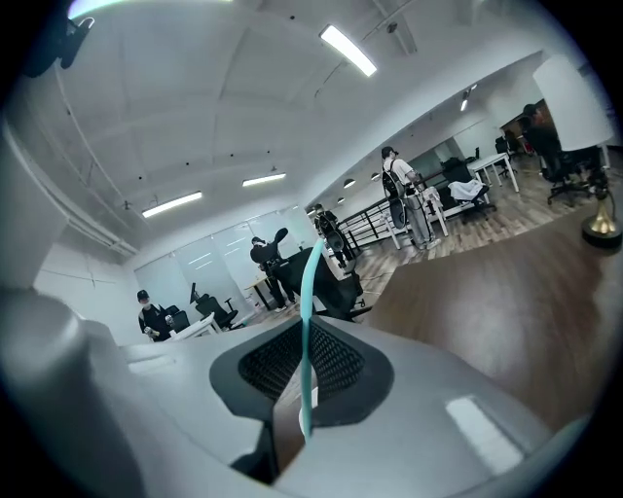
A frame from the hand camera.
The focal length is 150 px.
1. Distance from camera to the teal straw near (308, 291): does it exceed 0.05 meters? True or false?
True.
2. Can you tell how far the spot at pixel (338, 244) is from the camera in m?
Approx. 3.06 meters.
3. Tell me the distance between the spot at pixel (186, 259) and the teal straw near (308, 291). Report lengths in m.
Approx. 4.04 meters.
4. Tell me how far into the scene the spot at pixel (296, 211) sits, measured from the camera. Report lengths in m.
Approx. 5.05 meters.
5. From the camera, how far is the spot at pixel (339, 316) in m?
Approx. 1.08 meters.
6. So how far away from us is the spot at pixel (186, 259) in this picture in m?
Approx. 2.87 meters.
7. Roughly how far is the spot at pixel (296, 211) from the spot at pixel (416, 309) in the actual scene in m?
Approx. 4.99 meters.
